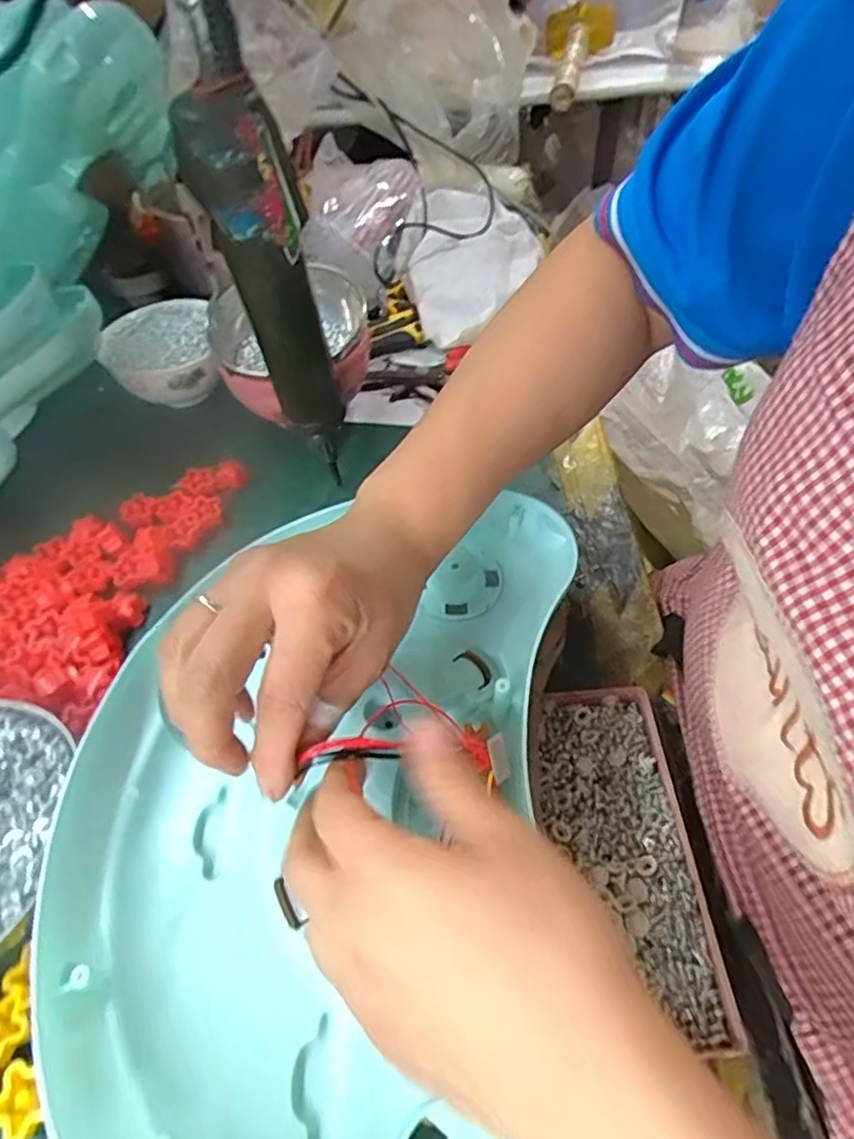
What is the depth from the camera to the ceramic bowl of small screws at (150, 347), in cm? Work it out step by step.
Edges: (97, 353), (214, 354)
True span across the line of sight ~ 10.0 cm
Apparent span = sqrt((214 - 97)**2 + (354 - 353)**2) = 117 px
Focal length ~ 630 px
Depth = focal length * true span / apparent span = 630 * 10.0 / 117 = 53.8 cm
